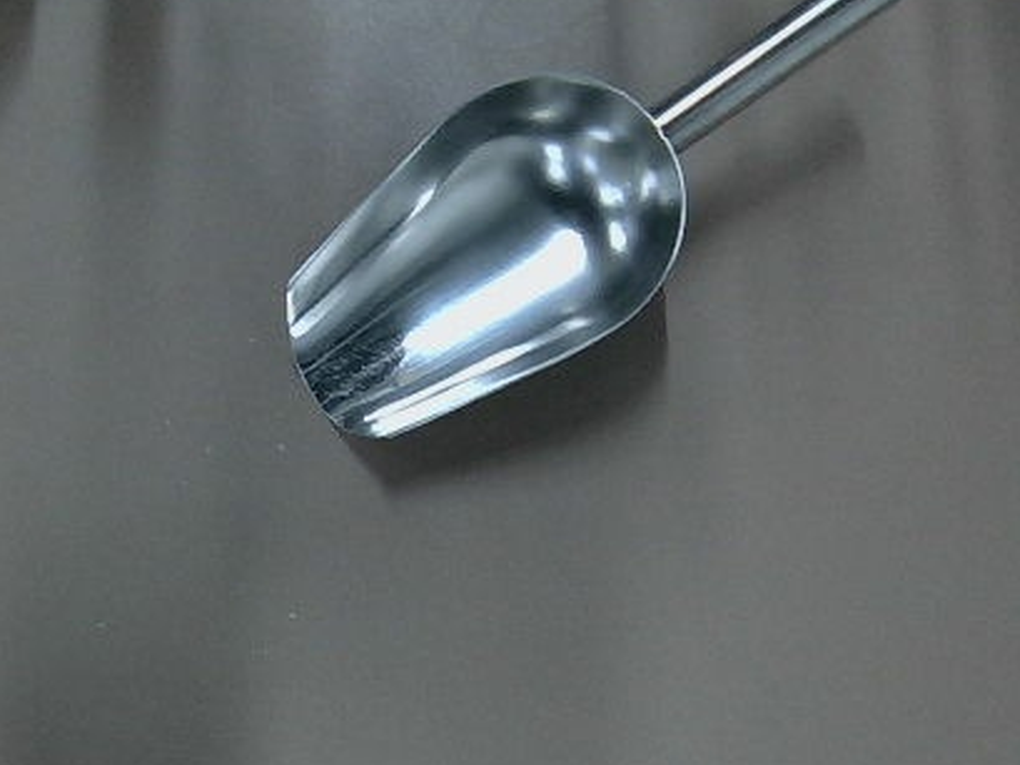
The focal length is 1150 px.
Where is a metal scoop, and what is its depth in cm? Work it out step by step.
Location: (524, 230)
Edge pixels: (295, 359), (814, 56)
Apparent span = √((814 − 295)² + (359 − 56)²) = 601 px
True span ≈ 20.3 cm
Depth = focal length × true span / apparent span = 1150 × 20.3 / 601 = 38.8 cm
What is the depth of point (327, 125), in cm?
44.4
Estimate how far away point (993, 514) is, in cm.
40.8
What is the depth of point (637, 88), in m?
0.440
